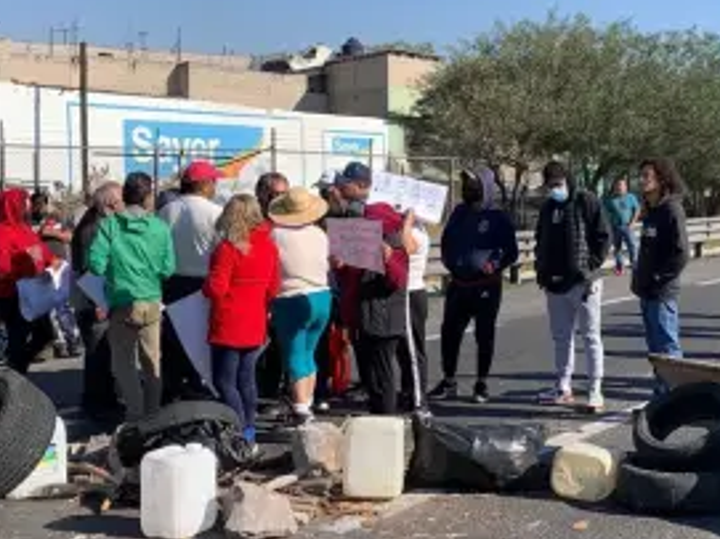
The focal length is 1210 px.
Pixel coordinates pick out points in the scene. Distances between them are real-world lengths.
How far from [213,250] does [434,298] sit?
1052cm

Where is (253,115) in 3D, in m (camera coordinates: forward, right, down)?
(35.25, -2.99, -4.42)

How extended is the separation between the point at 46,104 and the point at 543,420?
25.3 meters

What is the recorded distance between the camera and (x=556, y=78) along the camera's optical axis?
37632 millimetres

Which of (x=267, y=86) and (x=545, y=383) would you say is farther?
(x=267, y=86)

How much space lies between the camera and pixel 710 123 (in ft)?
123

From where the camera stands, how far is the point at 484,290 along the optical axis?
9.31 metres

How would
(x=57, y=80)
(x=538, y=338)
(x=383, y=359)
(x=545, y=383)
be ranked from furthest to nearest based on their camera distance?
1. (x=57, y=80)
2. (x=538, y=338)
3. (x=545, y=383)
4. (x=383, y=359)

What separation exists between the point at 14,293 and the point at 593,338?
449cm

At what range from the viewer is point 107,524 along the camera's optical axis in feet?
20.4

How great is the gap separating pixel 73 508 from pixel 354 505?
57.8 inches

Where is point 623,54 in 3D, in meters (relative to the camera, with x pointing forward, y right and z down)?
(37.93, 8.38, -6.89)

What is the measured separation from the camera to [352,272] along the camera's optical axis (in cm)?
879

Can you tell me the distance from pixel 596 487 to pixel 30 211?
26.5 ft

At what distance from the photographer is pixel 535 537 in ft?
18.5

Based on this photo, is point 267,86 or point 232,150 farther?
point 267,86

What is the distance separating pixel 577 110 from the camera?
36.8 meters

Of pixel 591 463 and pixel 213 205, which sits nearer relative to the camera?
pixel 591 463

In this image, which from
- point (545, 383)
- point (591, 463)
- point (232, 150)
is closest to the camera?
point (591, 463)

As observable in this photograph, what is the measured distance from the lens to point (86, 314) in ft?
31.1

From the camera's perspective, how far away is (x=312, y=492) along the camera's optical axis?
6.40m

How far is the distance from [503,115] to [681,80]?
588cm

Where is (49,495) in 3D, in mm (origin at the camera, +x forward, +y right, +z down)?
(6701, -1625, 1193)
